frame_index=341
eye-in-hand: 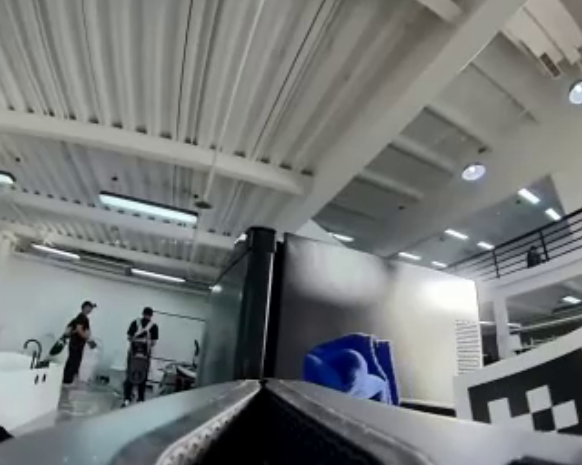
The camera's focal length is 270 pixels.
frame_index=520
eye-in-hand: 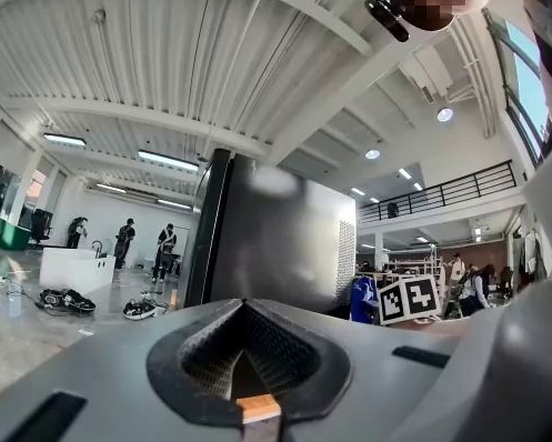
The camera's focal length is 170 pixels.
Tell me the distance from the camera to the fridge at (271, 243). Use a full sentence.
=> Seen from the camera, the fridge at (271, 243) lies at a depth of 0.30 m.
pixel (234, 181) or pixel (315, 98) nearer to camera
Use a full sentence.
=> Looking at pixel (234, 181) and pixel (315, 98), what sits nearer the lens is pixel (234, 181).
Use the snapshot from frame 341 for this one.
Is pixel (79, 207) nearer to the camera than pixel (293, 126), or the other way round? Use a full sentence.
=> Comparing pixel (293, 126) with pixel (79, 207), the nearer to the camera is pixel (293, 126).
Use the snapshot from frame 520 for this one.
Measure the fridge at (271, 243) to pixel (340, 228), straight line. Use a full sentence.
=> Between the fridge at (271, 243) and pixel (340, 228), the distance is 0.20 m.
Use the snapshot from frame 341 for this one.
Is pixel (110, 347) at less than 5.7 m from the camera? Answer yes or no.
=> yes
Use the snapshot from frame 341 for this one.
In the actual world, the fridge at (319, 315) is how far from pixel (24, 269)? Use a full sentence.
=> Measured point to point, the fridge at (319, 315) and pixel (24, 269) are 5.92 m apart.
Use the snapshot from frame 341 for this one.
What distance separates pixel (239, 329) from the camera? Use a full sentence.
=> The image puts pixel (239, 329) at a depth of 0.26 m.
